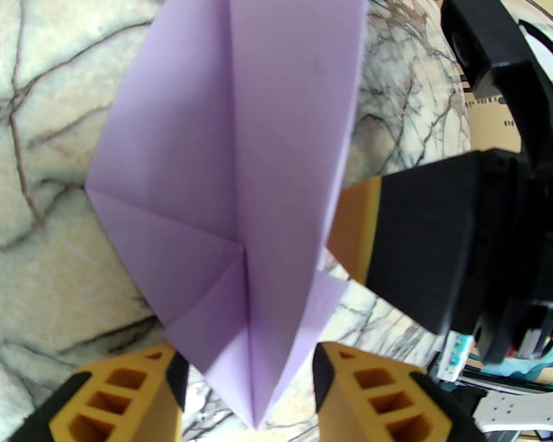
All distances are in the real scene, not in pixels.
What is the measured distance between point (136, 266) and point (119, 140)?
3.8 centimetres

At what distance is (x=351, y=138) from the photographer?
141 millimetres

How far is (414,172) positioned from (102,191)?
9.3cm

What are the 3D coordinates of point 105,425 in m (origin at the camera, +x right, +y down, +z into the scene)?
(-0.033, 0.049, 0.044)

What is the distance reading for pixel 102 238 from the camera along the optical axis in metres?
0.075

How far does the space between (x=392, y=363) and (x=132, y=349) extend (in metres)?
0.082

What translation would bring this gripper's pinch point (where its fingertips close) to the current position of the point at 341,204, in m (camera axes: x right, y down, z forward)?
(0.038, -0.049, 0.011)

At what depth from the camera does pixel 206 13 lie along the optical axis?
0.277 ft

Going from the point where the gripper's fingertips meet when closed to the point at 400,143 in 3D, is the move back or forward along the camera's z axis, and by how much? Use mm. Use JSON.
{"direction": "forward", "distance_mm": 87}

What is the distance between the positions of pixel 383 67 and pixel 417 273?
0.498ft

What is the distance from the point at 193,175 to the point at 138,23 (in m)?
0.056

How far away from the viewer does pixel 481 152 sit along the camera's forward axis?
66 millimetres

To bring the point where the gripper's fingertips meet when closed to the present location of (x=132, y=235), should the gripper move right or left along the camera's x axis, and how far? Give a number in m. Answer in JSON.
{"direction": "left", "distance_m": 0.030}

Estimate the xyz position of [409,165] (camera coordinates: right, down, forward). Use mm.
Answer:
(120, -35, 191)

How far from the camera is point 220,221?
3.83 inches

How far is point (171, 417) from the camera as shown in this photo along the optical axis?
0.066 m

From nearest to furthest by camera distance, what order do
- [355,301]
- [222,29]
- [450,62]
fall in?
[222,29] < [355,301] < [450,62]

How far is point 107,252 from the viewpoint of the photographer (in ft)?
0.250

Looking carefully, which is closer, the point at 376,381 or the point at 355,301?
the point at 376,381

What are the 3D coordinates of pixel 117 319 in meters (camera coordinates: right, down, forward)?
(-0.042, 0.034, 0.079)

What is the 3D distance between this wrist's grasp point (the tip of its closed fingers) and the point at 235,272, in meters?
0.026

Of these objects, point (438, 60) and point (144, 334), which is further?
point (438, 60)

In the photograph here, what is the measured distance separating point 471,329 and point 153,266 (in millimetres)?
109

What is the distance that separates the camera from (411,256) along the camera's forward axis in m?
0.078

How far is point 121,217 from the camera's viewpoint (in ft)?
0.256

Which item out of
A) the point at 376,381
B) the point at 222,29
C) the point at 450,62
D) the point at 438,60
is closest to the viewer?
the point at 376,381
